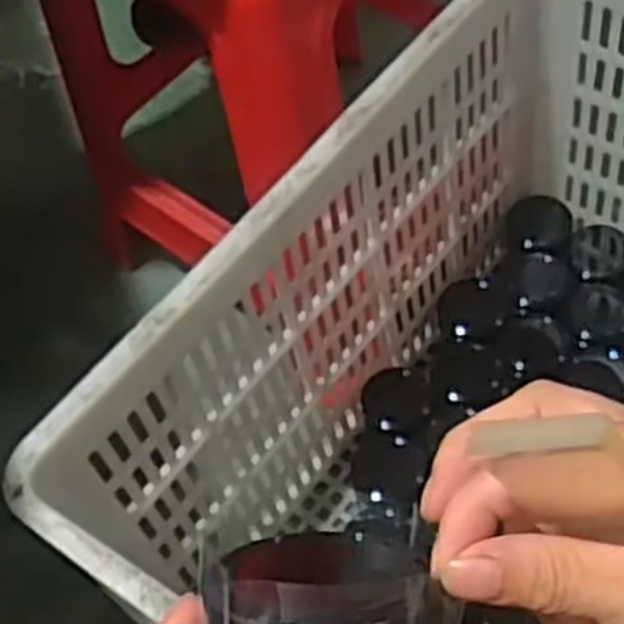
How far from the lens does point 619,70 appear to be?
2.797 ft

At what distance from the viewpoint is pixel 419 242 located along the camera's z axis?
908mm

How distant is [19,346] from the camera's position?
107.5cm

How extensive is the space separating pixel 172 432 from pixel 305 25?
298 millimetres

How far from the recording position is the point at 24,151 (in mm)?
1335

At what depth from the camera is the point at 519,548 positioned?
24.6 cm

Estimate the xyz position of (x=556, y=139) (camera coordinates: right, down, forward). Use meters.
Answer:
(0.228, -0.159, 0.955)

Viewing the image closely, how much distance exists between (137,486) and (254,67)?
0.306 meters

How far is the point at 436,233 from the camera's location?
922 millimetres

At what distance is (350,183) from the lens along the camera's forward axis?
76.3cm

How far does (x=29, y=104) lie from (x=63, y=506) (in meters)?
0.780

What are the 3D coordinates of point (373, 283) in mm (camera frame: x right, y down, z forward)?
(53, -23, 871)

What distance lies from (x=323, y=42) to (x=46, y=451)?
1.130 ft

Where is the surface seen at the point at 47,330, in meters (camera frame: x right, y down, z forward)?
(-0.268, 0.022, 1.087)

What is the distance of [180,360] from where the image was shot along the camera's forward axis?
2.290ft

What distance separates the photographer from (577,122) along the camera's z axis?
3.028 ft
